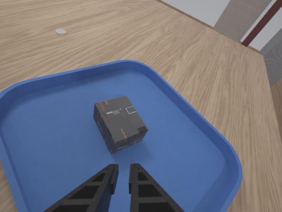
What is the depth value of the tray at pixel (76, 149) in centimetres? 19.3 cm from the camera.
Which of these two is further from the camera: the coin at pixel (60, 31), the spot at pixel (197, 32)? My answer is the spot at pixel (197, 32).
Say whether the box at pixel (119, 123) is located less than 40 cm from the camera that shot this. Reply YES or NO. YES.
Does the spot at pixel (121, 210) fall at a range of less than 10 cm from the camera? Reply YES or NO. NO.
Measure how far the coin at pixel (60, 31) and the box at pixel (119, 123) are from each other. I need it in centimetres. I'd say 28.3 cm.
